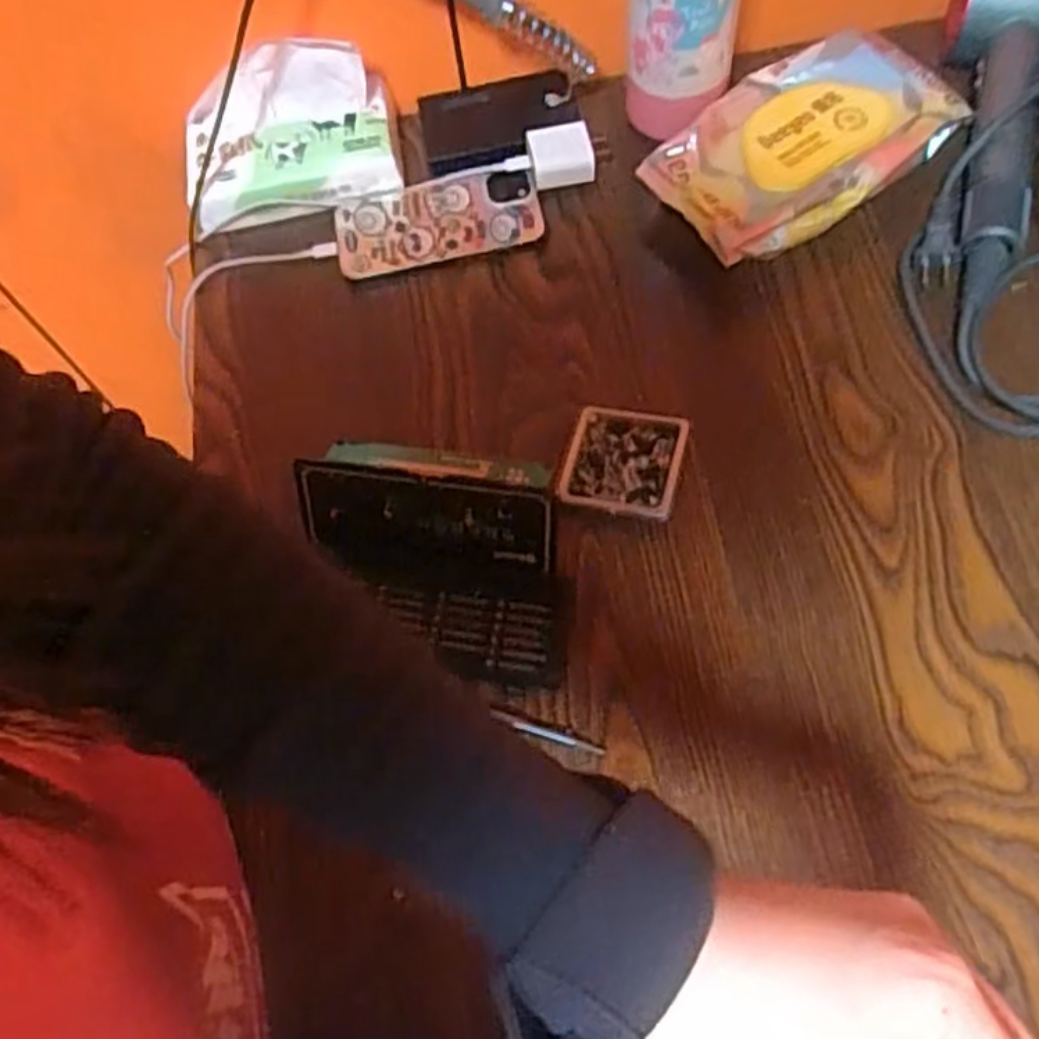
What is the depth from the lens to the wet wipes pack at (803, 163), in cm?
56.4
